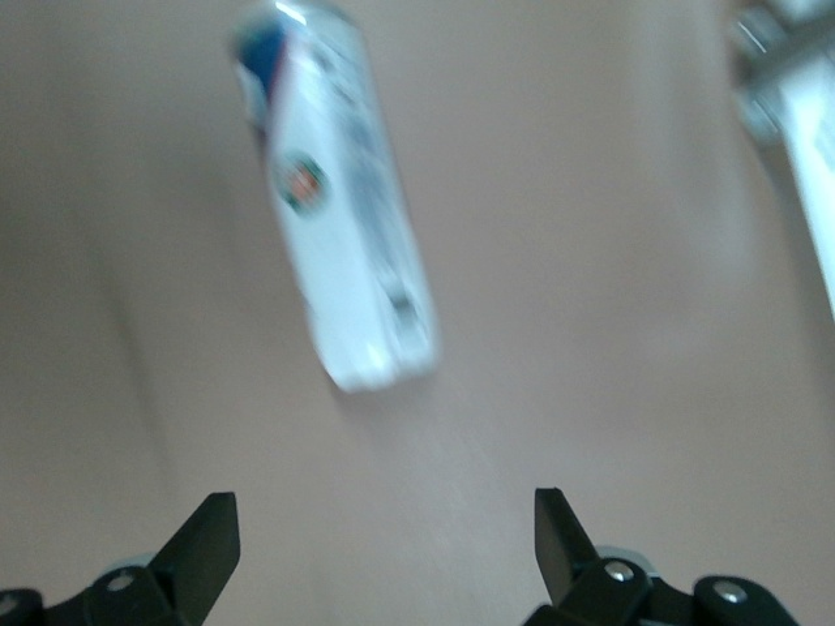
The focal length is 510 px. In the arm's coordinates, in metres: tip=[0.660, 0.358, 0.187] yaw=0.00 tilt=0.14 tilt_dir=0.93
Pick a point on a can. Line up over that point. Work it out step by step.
Can: at (342, 197)
Going straight down, the gripper lands at: (380, 403)
Gap right in the image ~ -0.021 m
Gap up in the image ~ 0.127 m
Image right, in the arm's axes = (cos(yaw), sin(yaw)) = (cos(0.00), sin(0.00)) = (1.000, 0.000)
Image up, in the arm's axes = (-sin(yaw), cos(yaw)) = (0.000, 1.000)
Move = gap right * image right + gap up * image up = -0.021 * (1.000, 0.000) + 0.127 * (0.000, 1.000) = (-0.021, 0.127) m
New position = tip + move = (0.660, 0.358) + (-0.021, 0.127) = (0.639, 0.485) m
Length of the move = sqrt((-0.021)**2 + 0.127**2) = 0.129 m
Lined up to begin with (within 0.02 m)? 0.129 >= 0.02, so no
